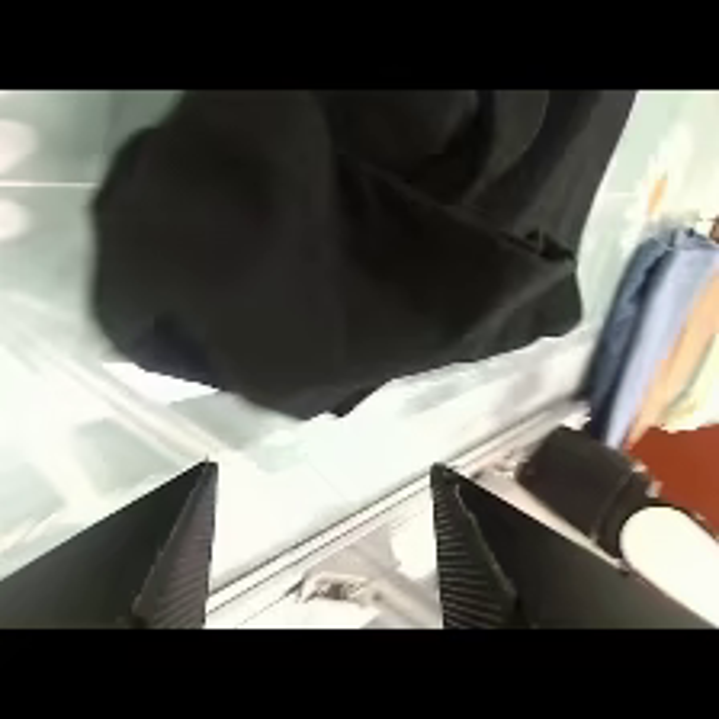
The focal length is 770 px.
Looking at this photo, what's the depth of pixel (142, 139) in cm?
22.4 centimetres

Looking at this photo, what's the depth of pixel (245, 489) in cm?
34.0 centimetres

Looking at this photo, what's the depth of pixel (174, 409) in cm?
28.2 centimetres

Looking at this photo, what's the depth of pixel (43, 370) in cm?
23.0 centimetres

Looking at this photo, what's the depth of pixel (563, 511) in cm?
59.6 centimetres

